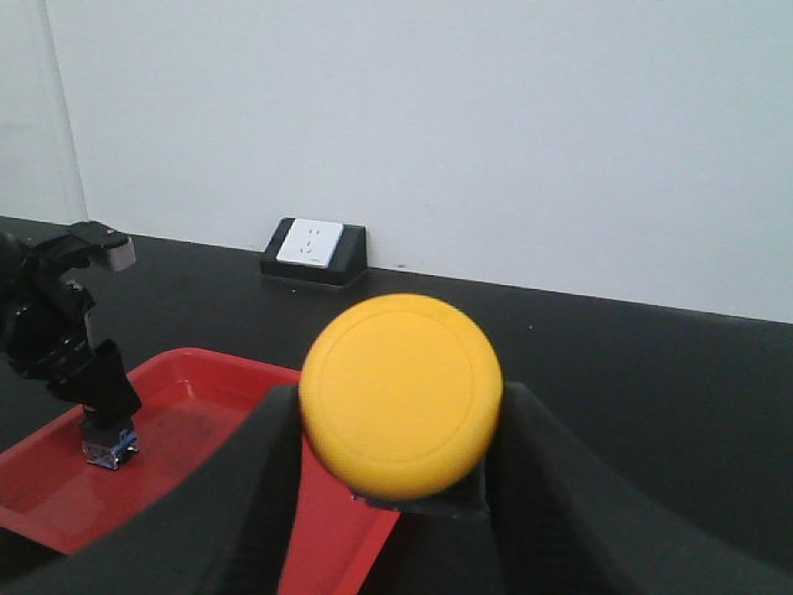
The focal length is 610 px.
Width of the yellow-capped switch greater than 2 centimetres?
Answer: yes
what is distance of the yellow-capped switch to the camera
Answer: Its depth is about 11.0 centimetres.
